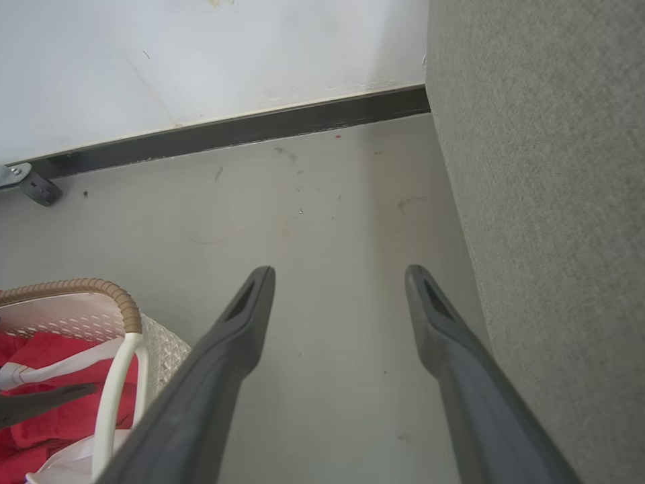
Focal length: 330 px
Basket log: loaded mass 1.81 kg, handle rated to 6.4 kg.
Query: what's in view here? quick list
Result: A white basket with red and white cloth, a dark wheel, a grey textured panel, a white wall with a dark baseboard, and a grey floor.
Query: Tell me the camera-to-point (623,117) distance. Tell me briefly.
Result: 0.090 m or so.
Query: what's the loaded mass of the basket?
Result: The loaded basket is 1.81 kg.
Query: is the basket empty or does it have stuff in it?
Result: It has red and white fabric in it.
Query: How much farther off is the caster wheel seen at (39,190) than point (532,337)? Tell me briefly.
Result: Estimated 0.455 m.
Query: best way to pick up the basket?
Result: Grip the handle and lift slowly.
